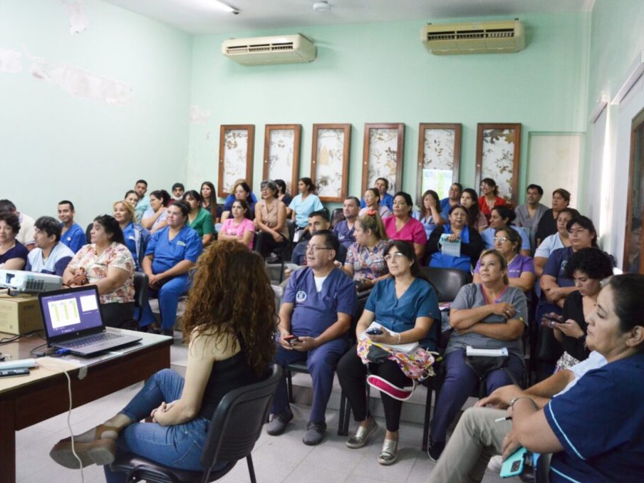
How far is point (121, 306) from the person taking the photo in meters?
3.78

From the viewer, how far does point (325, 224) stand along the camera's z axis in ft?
16.9

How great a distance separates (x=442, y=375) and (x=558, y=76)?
5.07 meters

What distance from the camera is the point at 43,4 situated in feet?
20.9

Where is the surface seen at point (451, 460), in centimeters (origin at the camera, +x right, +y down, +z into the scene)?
(46, 78, 207)

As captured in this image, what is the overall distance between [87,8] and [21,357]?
5.99 m

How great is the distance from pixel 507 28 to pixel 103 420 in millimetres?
5789

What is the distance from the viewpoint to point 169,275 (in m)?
4.68

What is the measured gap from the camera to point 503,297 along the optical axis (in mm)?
3141

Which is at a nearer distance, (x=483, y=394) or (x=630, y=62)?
(x=483, y=394)

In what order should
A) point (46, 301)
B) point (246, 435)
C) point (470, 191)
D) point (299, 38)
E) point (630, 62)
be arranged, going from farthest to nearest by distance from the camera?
point (299, 38)
point (470, 191)
point (630, 62)
point (46, 301)
point (246, 435)

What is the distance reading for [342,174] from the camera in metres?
7.70

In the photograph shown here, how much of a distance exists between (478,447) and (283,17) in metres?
6.77

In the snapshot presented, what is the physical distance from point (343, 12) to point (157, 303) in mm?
4289

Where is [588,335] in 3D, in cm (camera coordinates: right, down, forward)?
(78, 27, 170)

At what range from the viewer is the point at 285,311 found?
3.51m

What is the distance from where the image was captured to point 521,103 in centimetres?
694

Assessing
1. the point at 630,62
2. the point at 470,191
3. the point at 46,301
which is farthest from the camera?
the point at 470,191

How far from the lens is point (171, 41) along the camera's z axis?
8.21 meters

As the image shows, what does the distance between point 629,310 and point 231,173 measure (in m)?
7.21

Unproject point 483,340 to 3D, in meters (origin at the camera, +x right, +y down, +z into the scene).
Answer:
(0.86, 0.53, 3.08)

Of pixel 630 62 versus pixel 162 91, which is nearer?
pixel 630 62

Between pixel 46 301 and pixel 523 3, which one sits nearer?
pixel 46 301
